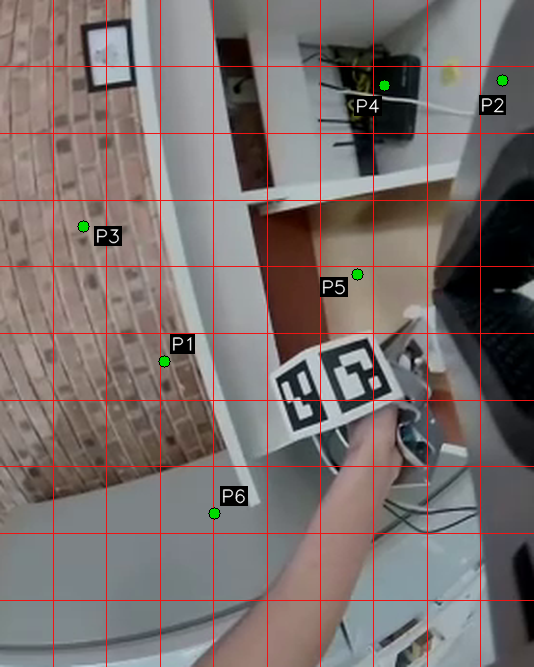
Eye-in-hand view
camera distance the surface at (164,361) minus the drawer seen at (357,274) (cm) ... 46
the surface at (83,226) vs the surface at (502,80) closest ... surface at (502,80)
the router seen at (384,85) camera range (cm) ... 63
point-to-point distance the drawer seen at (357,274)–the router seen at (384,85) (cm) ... 72
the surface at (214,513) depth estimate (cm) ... 68
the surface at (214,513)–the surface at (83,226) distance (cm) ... 80
